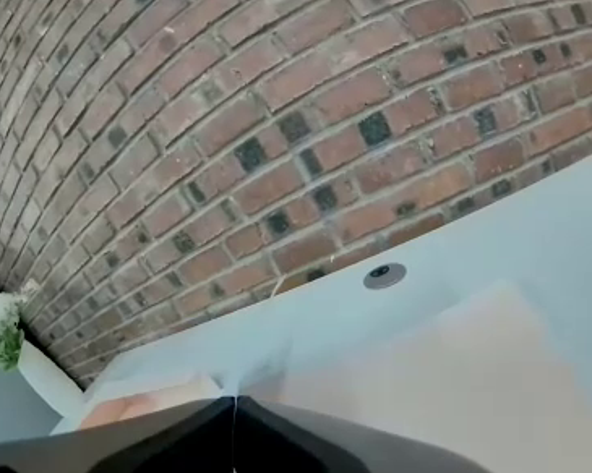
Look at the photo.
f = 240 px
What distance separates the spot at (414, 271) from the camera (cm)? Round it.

Roughly 32 cm.

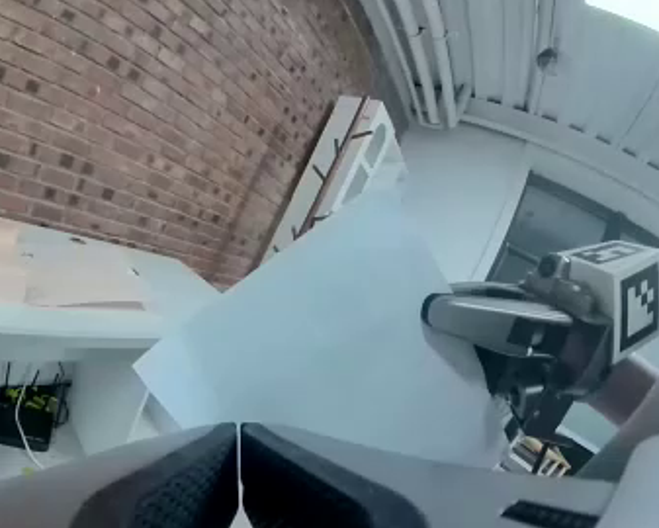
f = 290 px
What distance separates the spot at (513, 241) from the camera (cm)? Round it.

Roughly 284 cm.

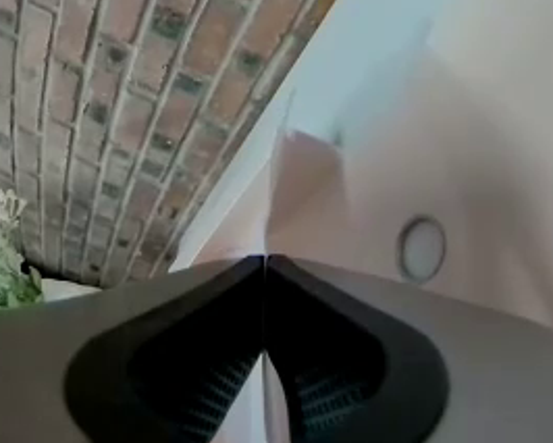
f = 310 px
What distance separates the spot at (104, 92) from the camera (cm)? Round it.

Roughly 40 cm.

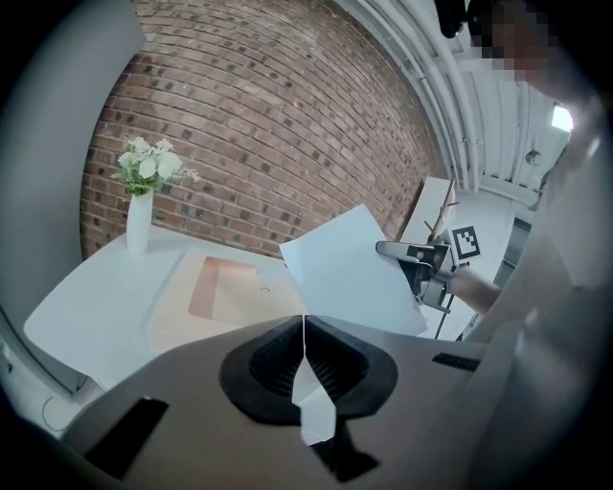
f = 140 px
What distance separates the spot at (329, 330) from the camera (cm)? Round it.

Roughly 8 cm.

